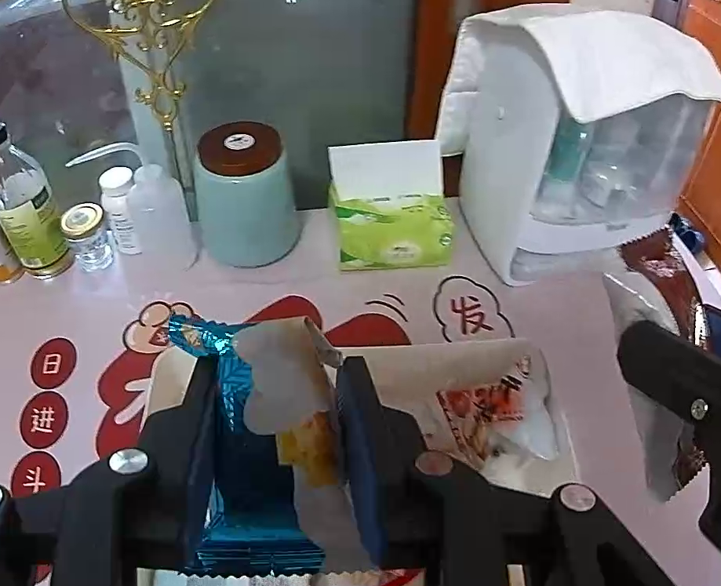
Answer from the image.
Determine whether the cloth at 622,62 is positioned at a distance of less than 900 mm from the camera. True or false?
True
Tell me the distance from the viewpoint to the green tissue box.
Approx. 509 mm
Pixel 332,98 — depth?
Approx. 540 mm
How far does pixel 88,44 lie from the point of view of this shot?
Approx. 399 mm
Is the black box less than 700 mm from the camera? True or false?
There isn't a black box in this view.
Locate a white tray with one point.
562,430
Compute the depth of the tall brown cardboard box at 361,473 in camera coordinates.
I can't tell, because I don't see any tall brown cardboard box.
What depth would a depth sensor at the camera report for the teal canister?
Approx. 463 mm
